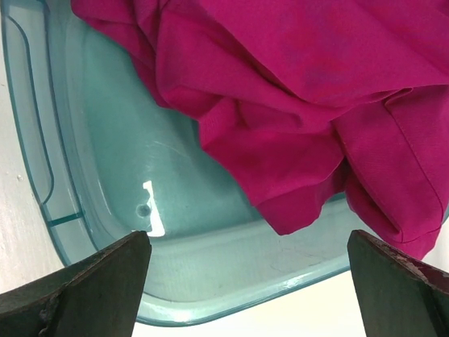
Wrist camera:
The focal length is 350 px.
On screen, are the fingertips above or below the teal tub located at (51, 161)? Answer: Below.
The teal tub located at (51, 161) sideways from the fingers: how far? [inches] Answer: Left 3.6 inches.
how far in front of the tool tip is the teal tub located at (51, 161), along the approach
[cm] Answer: About 3.3 centimetres.
